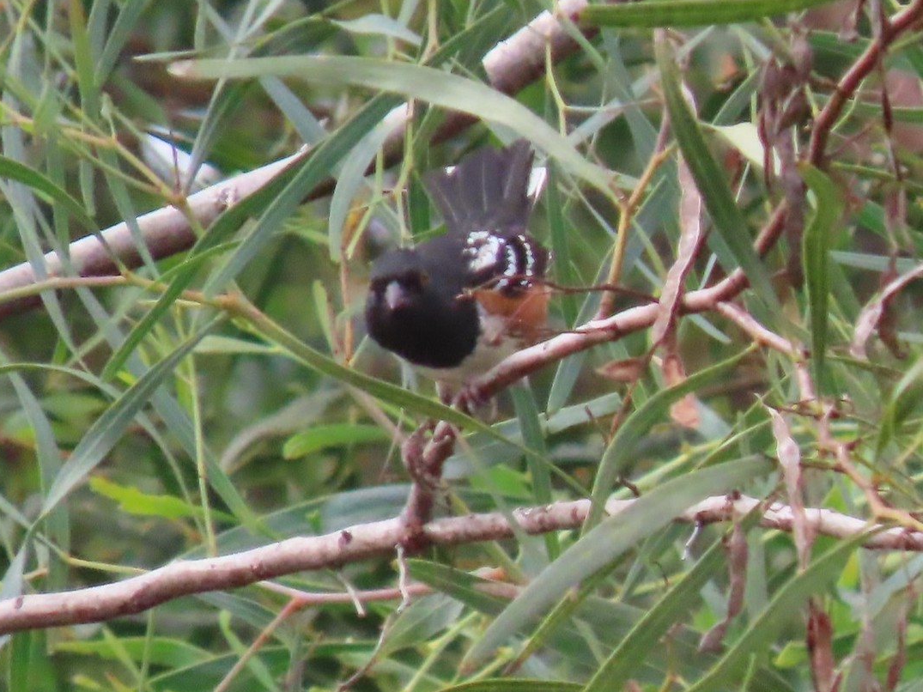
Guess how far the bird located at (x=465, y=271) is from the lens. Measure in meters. 0.904 m
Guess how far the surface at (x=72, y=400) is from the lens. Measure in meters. 1.011 m
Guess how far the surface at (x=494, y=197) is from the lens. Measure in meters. 0.997 m
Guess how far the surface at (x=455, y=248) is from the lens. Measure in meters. 0.922 m
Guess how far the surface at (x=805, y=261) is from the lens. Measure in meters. 0.539 m
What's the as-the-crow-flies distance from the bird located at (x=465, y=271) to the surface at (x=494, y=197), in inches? 3.9 in
